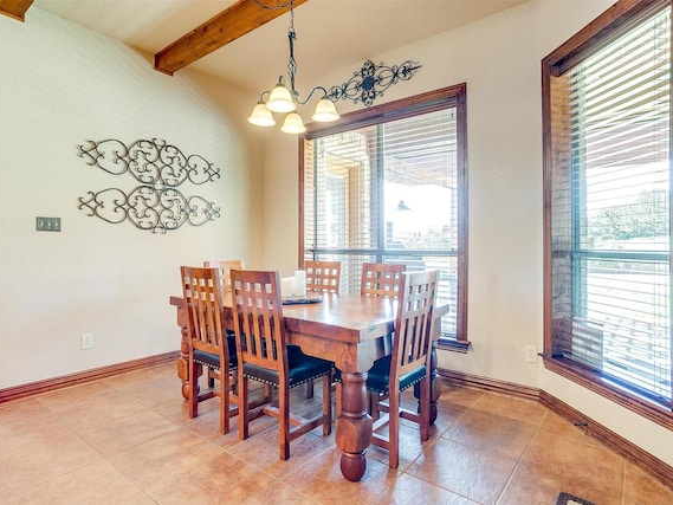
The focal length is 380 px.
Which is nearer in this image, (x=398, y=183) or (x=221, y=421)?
(x=221, y=421)

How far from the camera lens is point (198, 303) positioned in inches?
90.5

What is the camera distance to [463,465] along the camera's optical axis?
6.22 feet

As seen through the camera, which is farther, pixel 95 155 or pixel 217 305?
pixel 95 155

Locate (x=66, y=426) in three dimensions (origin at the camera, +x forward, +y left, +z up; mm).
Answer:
(2370, 1618, -1046)

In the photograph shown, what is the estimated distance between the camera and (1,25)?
274 cm

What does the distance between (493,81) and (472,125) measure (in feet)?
1.12

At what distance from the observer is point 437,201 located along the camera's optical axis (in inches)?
126

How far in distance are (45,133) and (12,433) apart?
80.7 inches

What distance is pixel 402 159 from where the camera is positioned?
11.2 ft

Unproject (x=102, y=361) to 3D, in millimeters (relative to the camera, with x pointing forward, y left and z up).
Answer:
(3225, 1918, -894)

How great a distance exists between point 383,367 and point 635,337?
1.37m

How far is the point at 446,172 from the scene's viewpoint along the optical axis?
3149mm

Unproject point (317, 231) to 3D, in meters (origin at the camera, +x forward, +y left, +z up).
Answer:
(4.11, 0.20, 0.23)

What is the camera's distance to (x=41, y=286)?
2.91m

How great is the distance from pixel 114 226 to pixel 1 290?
33.8 inches

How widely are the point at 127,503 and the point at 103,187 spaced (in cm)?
245

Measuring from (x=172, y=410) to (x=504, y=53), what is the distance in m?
3.41

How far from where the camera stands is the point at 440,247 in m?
3.19

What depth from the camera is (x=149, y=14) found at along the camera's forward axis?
2.93 metres

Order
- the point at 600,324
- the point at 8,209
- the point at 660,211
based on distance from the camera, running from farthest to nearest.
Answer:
1. the point at 8,209
2. the point at 600,324
3. the point at 660,211

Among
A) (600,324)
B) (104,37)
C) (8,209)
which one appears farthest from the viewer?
(104,37)

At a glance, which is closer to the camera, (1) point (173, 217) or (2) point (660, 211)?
(2) point (660, 211)
